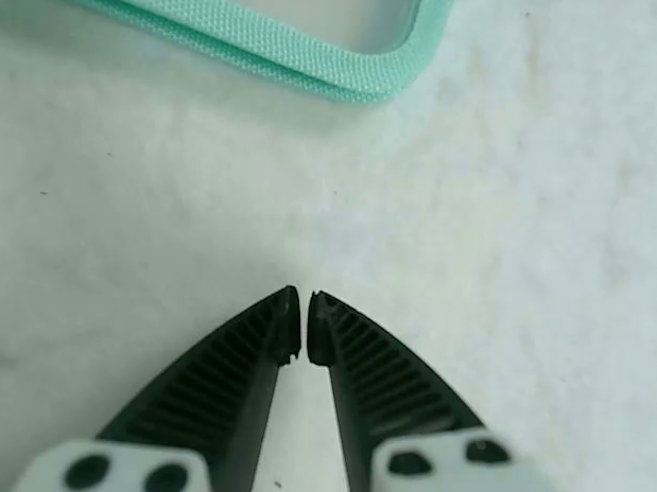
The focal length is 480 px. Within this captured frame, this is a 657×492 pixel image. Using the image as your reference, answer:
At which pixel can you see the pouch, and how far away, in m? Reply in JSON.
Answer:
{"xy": [305, 57], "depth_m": 0.163}

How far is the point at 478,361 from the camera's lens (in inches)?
7.83

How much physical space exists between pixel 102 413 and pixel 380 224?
0.371ft

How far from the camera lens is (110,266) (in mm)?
154

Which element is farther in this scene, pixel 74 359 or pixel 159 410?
pixel 74 359

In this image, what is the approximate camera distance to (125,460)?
0.251 ft

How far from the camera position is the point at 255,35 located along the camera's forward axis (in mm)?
160

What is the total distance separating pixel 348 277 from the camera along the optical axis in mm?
178

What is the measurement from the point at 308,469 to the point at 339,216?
0.088 m

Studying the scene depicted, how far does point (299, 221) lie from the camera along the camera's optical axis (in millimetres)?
170

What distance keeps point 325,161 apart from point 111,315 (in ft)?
0.289

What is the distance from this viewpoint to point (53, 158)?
6.05 inches

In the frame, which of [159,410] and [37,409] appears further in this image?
[37,409]

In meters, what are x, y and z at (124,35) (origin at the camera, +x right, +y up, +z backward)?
(-0.068, 0.070, -0.159)

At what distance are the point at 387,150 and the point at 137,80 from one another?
0.091 meters

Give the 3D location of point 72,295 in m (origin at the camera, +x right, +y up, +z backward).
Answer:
(-0.081, -0.016, -0.152)

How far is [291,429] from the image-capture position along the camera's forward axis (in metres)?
0.166
